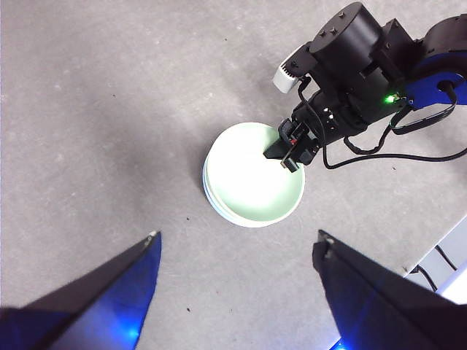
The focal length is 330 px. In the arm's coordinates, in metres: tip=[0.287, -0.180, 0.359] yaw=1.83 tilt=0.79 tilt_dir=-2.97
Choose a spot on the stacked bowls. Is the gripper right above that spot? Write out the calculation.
Stacked bowls: at (252, 179)
Spot straight below the gripper: (218, 301)
Offset right in the picture: about 0.042 m
Offset up in the picture: about 0.156 m
Picture right, in the arm's axes = (cos(yaw), sin(yaw)) = (cos(1.83), sin(1.83)) = (-0.256, 0.967)
Picture up, in the arm's axes = (-sin(yaw), cos(yaw)) = (-0.967, -0.256)
Move = offset right * picture right + offset up * picture up = 0.042 * (-0.256, 0.967) + 0.156 * (-0.967, -0.256) = (-0.162, 0.001) m
Target = tip + move = (0.287, -0.180) + (-0.162, 0.001) = (0.125, -0.179) m
Length of the move = sqrt((-0.162)^2 + 0.001^2) = 0.162 m
Lined up (within 0.02 m)? 0.162 >= 0.02, so no
